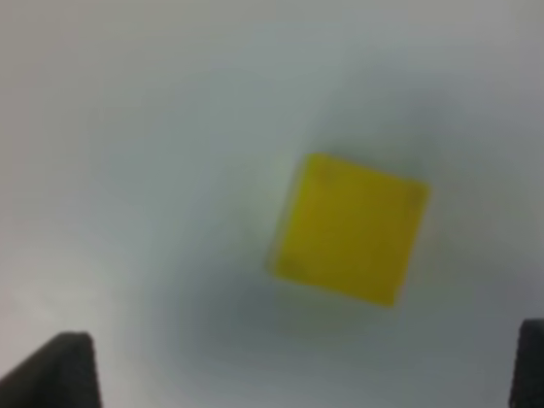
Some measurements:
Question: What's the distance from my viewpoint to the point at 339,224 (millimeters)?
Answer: approximately 188 mm

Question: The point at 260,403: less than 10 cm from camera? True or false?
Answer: false

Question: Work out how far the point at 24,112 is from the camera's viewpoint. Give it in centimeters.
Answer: approximately 22.5 cm

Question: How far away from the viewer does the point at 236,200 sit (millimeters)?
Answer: approximately 229 mm

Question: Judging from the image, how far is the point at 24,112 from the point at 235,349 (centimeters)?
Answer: approximately 11.2 cm

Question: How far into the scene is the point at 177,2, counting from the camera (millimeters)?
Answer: approximately 233 mm

